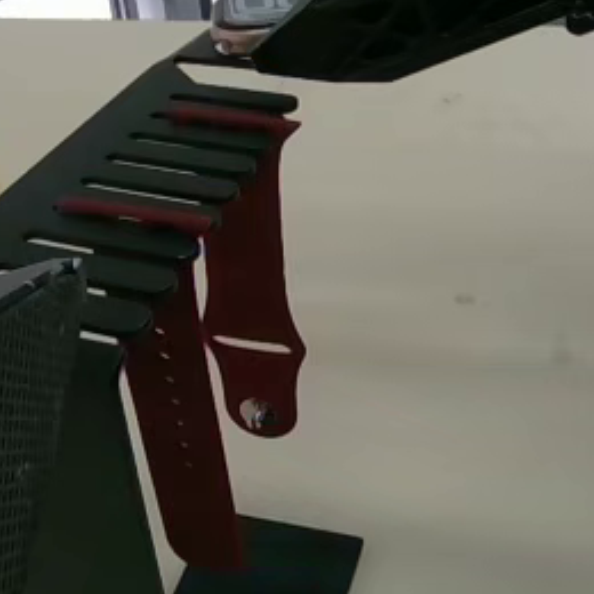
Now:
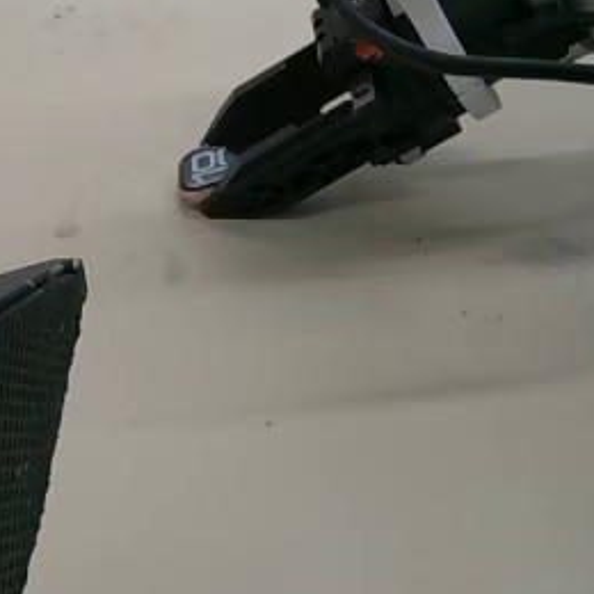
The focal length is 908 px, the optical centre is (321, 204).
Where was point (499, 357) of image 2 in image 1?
out of view
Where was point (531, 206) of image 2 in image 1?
out of view
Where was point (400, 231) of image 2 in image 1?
out of view
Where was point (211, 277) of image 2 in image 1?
out of view
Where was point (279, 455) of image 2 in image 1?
out of view
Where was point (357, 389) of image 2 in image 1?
out of view
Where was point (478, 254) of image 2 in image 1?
out of view
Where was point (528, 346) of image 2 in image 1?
out of view
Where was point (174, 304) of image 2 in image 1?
[566, 384]
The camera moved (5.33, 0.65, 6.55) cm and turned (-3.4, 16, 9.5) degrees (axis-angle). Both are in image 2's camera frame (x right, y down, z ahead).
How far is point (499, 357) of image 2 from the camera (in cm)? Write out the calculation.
In image 1: out of view, so can't triangulate
Depth ~ 28.1 cm
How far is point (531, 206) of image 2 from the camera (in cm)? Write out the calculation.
In image 1: out of view, so can't triangulate
Depth ~ 34.5 cm
